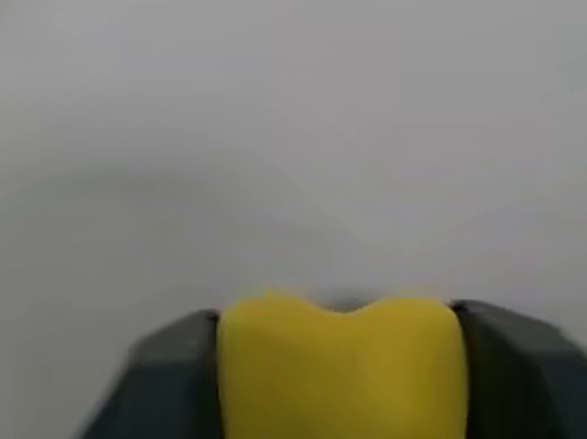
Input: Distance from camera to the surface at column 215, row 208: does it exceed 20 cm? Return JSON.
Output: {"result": false}
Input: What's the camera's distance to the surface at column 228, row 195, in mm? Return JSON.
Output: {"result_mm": 115}
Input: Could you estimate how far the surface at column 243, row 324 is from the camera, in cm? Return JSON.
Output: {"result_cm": 9.4}
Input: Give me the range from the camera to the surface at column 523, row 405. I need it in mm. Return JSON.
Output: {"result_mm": 77}
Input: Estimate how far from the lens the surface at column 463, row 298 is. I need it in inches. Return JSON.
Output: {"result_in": 4.3}
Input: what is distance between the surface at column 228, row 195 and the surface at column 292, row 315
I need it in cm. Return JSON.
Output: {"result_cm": 2.5}
